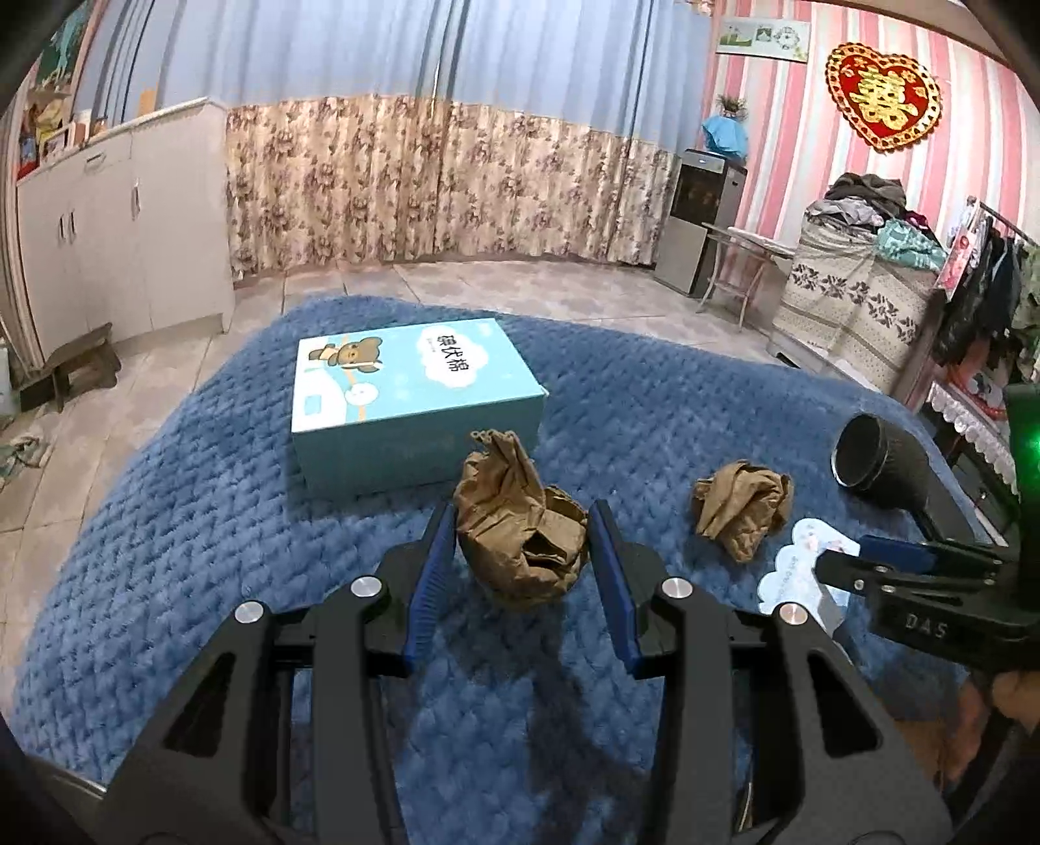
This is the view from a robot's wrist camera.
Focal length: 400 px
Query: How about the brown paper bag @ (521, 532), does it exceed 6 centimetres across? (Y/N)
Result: N
